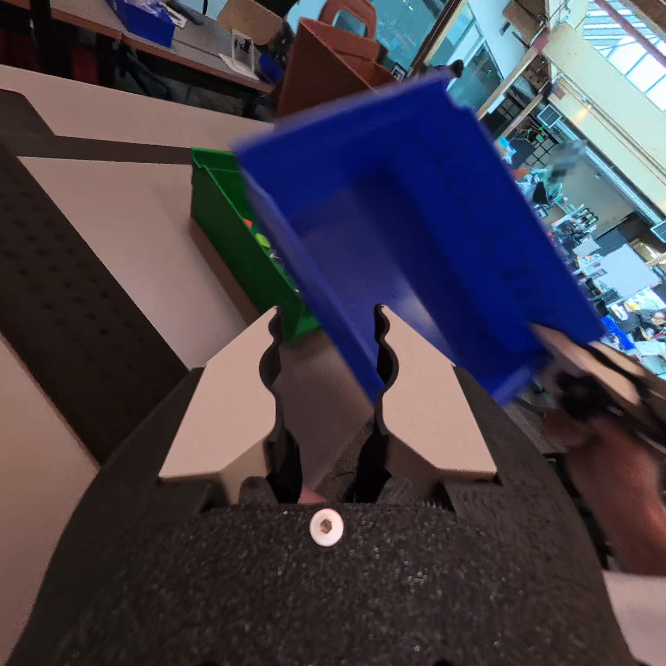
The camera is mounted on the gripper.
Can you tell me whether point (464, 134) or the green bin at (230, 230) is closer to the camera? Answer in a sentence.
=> Of point (464, 134) and the green bin at (230, 230), the one in front from the camera's view is point (464, 134).
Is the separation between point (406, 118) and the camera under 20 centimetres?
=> No.
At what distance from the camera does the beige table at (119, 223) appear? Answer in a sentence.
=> The distance from the camera to the beige table at (119, 223) comes out to 38.2 centimetres.
